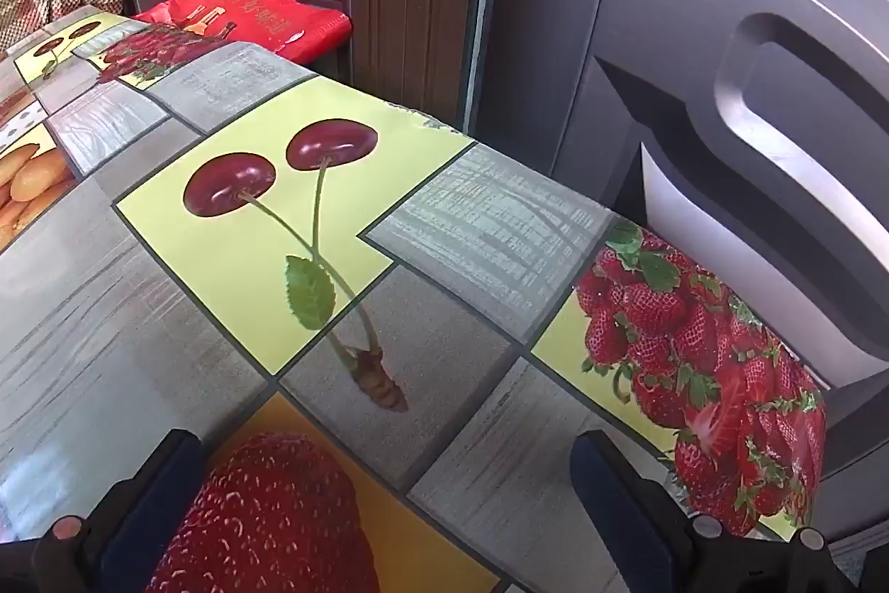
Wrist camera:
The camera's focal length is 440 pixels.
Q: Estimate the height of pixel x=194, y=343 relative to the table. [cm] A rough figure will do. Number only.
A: 0
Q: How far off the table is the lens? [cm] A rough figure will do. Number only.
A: 11
